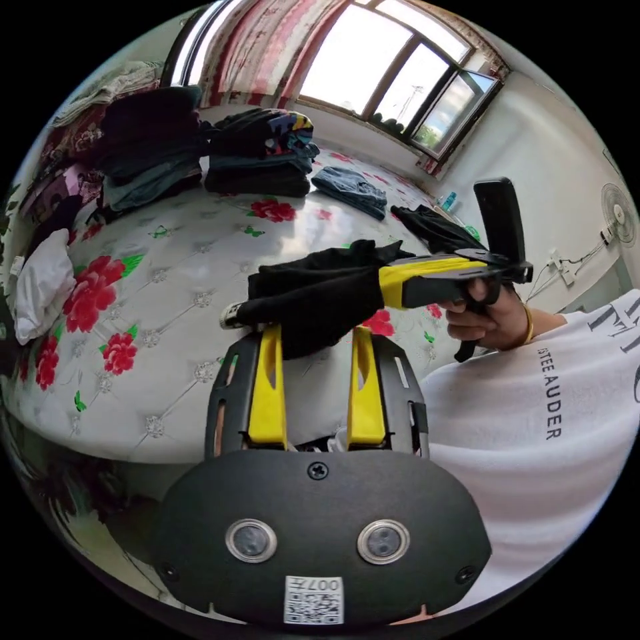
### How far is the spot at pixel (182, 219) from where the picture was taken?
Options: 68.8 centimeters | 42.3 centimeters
42.3 centimeters

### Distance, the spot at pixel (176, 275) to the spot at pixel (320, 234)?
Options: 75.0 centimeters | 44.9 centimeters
44.9 centimeters

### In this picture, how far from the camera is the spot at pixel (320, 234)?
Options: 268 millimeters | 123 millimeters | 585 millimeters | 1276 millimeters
585 millimeters

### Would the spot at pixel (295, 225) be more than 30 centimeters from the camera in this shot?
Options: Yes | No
Yes

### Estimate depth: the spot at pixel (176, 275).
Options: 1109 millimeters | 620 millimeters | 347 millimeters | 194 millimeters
347 millimeters

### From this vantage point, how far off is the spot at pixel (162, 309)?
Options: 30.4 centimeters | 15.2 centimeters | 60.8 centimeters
30.4 centimeters

